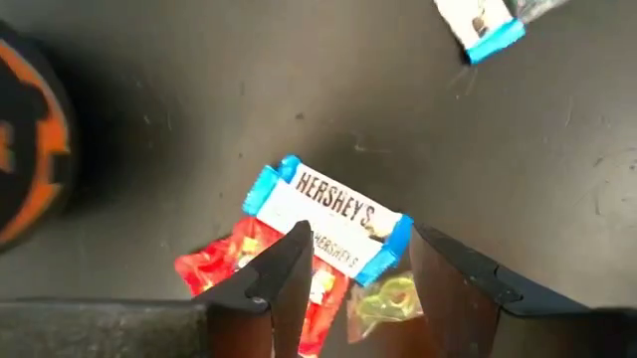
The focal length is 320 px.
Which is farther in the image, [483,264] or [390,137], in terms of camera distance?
[390,137]

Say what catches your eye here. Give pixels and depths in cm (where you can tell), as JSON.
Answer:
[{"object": "blue-and-white sweet", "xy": [328, 214], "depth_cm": 19.5}, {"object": "red sweet", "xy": [233, 261]}]

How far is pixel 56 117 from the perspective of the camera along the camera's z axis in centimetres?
16.4

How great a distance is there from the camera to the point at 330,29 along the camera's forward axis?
191 mm

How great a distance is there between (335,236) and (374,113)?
0.257 ft

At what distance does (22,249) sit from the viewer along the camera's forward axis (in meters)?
0.212

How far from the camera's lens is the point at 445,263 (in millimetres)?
76

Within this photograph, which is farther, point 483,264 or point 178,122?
point 178,122

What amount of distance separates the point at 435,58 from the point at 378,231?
0.110 m

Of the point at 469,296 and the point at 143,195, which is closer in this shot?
the point at 469,296

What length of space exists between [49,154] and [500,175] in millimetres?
254

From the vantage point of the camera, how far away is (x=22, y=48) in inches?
6.30

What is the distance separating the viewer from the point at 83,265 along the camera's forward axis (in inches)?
8.38

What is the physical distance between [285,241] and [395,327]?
16.4 cm

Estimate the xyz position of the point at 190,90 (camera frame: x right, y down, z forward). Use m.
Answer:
(-0.080, -0.056, 0.197)

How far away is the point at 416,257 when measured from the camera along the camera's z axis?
9.6cm

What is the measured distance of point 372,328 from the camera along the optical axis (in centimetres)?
21.5

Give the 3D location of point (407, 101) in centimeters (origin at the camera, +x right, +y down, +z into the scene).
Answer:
(5.2, -4.9, 19.6)
